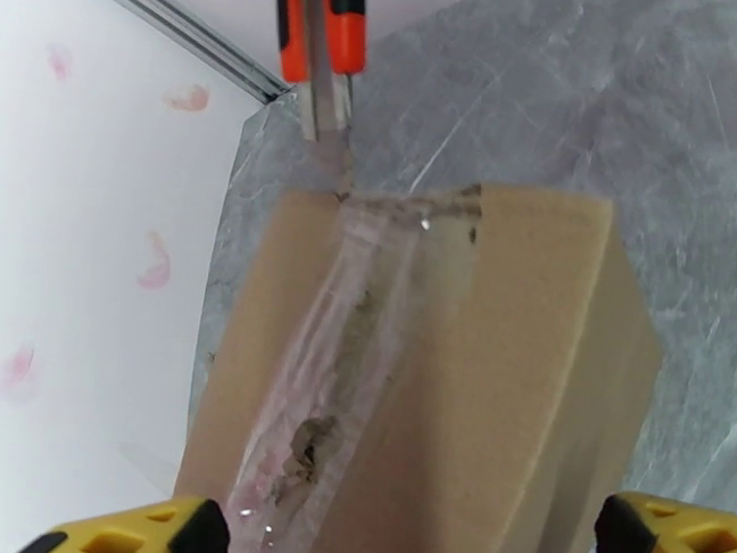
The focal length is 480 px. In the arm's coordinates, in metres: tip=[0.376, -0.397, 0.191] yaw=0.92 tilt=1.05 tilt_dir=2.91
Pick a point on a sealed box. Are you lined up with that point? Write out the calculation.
Sealed box: pixel (461, 365)
Spot straight below the gripper: (468, 520)
Gap right in the picture ≈ 0.000 m
Gap up in the picture ≈ 0.038 m
Picture right, in the arm's axes = (cos(yaw), sin(yaw)) = (cos(0.92), sin(0.92)) = (0.606, 0.796)
Picture up, in the arm's axes = (-sin(yaw), cos(yaw)) = (-0.796, 0.606)
Move = gap right * picture right + gap up * picture up = 0.000 * (0.606, 0.796) + 0.038 * (-0.796, 0.606) = (-0.030, 0.023) m
New position = tip + move = (0.376, -0.397) + (-0.030, 0.023) = (0.346, -0.374) m
Distance to move = sqrt((-0.030)^2 + 0.023^2) = 0.038 m
Lined up (within 0.02 m)? 0.038 >= 0.02, so no
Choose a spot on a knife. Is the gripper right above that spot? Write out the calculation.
Knife: pixel (324, 35)
Spot straight below the gripper: (468, 520)
Gap right in the picture ≈ -0.021 m
Gap up in the picture ≈ 0.140 m
Picture right, in the arm's axes = (cos(yaw), sin(yaw)) = (cos(0.92), sin(0.92)) = (0.606, 0.796)
Picture up, in the arm's axes = (-sin(yaw), cos(yaw)) = (-0.796, 0.606)
Move = gap right * picture right + gap up * picture up = -0.021 * (0.606, 0.796) + 0.140 * (-0.796, 0.606) = (-0.124, 0.068) m
New position = tip + move = (0.376, -0.397) + (-0.124, 0.068) = (0.252, -0.329) m
Distance to move = sqrt((-0.124)^2 + 0.068^2) = 0.141 m
Lined up (within 0.02 m)? 0.141 >= 0.02, so no
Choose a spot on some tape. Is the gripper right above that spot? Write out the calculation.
Tape: pixel (347, 308)
Spot straight below the gripper: (468, 520)
Gap right in the picture ≈ -0.037 m
Gap up in the picture ≈ 0.061 m
Picture right, in the arm's axes = (cos(yaw), sin(yaw)) = (cos(0.92), sin(0.92)) = (0.606, 0.796)
Picture up, in the arm's axes = (-sin(yaw), cos(yaw)) = (-0.796, 0.606)
Move = gap right * picture right + gap up * picture up = -0.037 * (0.606, 0.796) + 0.061 * (-0.796, 0.606) = (-0.071, 0.008) m
New position = tip + move = (0.376, -0.397) + (-0.071, 0.008) = (0.305, -0.389) m
Distance to move = sqrt((-0.071)^2 + 0.008^2) = 0.071 m
Lined up (within 0.02 m)? 0.071 >= 0.02, so no
